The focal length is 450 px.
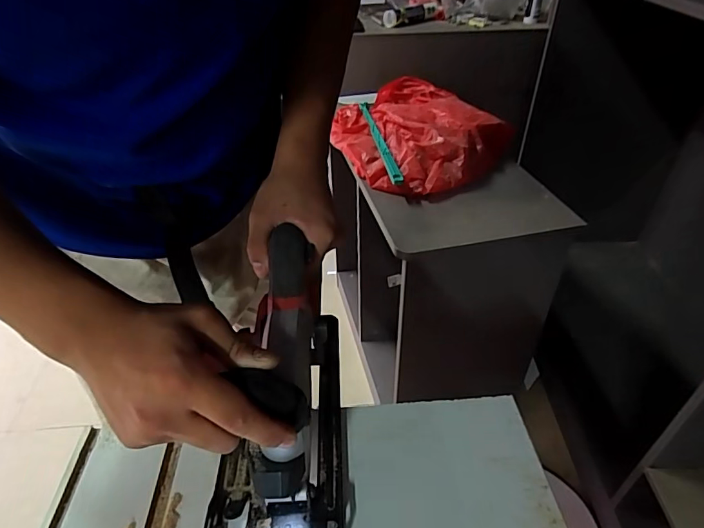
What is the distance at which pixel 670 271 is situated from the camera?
1.344m

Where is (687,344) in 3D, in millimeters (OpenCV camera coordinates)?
(906, 219, 1210)

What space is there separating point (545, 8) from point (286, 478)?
1.555 m

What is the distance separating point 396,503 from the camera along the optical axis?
347mm

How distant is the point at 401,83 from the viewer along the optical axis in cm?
121.3

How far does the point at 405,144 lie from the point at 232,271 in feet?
1.620

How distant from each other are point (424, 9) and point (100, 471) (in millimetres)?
1541

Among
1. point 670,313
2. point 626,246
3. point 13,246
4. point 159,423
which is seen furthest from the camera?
point 626,246

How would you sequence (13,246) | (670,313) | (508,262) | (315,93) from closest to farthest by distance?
(13,246), (315,93), (508,262), (670,313)

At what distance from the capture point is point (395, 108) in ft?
3.434

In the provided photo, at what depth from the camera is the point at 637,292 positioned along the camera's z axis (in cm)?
140.8

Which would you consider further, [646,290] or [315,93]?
[646,290]

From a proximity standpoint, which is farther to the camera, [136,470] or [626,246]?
[626,246]

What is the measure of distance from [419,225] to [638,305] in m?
0.984

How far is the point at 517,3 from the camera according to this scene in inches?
55.38

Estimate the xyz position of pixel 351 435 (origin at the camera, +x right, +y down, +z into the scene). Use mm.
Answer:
(0, 150, 389)

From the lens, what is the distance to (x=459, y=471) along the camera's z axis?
0.365 metres

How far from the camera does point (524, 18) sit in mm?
1396

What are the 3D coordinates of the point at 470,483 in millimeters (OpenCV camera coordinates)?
(95, 176, 356)

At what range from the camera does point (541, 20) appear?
4.538 ft

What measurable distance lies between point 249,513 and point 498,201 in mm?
691

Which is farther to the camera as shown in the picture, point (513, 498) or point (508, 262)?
point (508, 262)

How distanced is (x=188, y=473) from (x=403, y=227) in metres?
0.533
